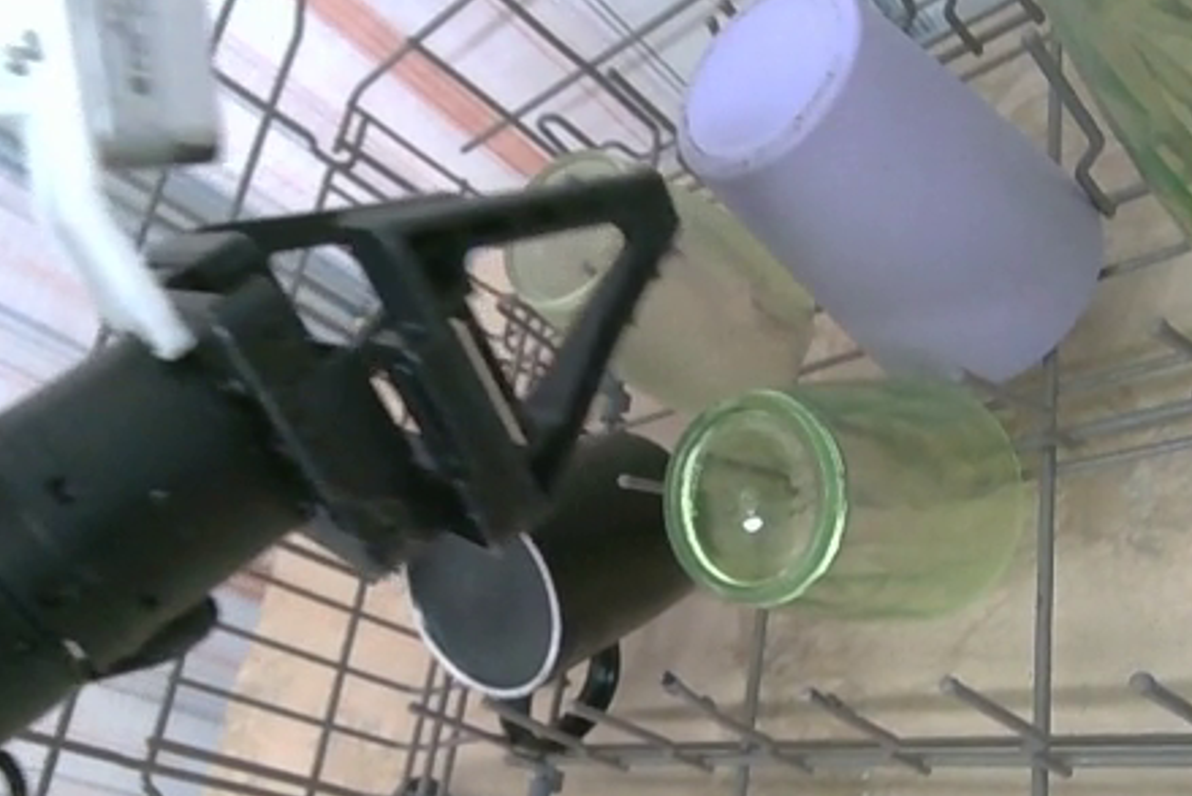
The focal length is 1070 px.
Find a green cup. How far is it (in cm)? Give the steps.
Position in the image: (867, 501)
Opposite edges: (845, 384), (845, 615)
Size in the image = 615 - 384 = 231 px
Real size ~ 6.9 cm
Depth = focal length * real size / size in the image = 1070 * 6.9 / 231 = 32.0 cm
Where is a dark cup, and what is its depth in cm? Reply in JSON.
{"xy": [511, 612], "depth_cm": 38.9}
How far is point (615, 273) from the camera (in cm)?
23.5
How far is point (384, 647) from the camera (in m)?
0.668
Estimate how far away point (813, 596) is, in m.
0.304
